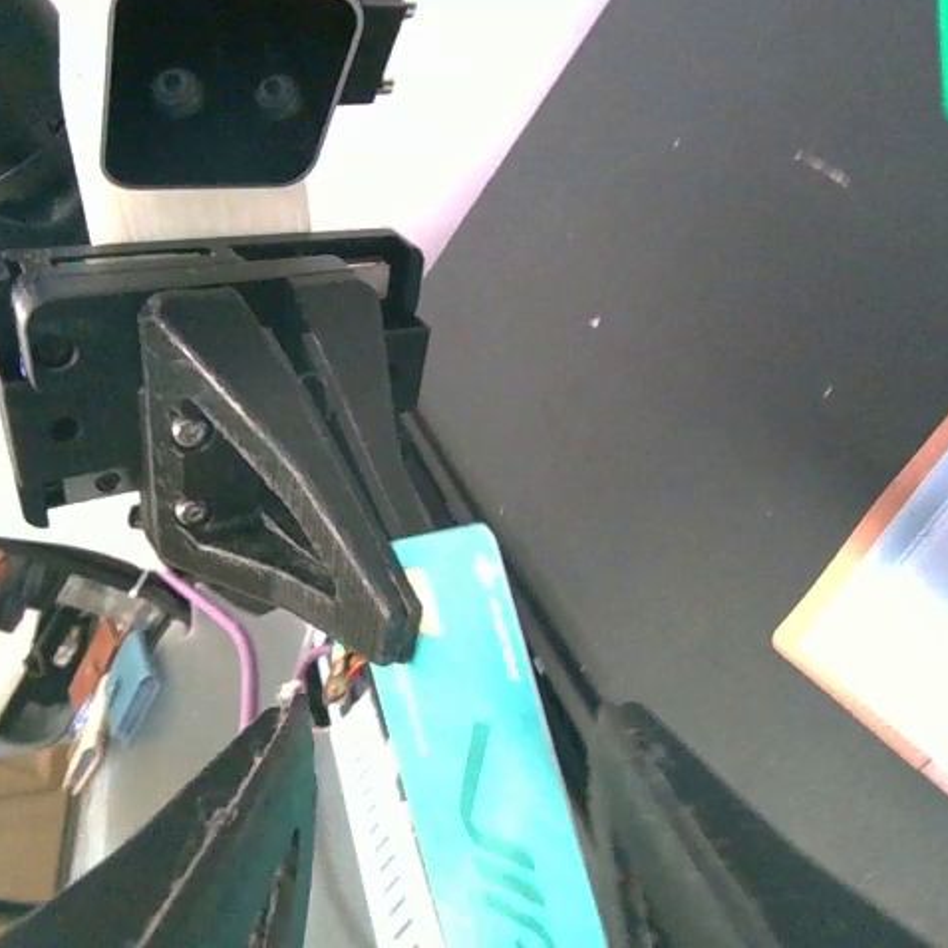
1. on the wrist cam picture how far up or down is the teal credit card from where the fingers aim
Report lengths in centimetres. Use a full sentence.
According to the wrist camera, the teal credit card sits relative to the claw's center line at 2.7 cm down.
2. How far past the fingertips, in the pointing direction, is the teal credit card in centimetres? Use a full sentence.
Projected onto the approach axis, the distance from the fingertips to the teal credit card comes to 2.0 cm.
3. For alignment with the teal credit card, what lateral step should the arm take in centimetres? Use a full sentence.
The side offset from the fingertips to the teal credit card works out to 0.5 cm to the right.
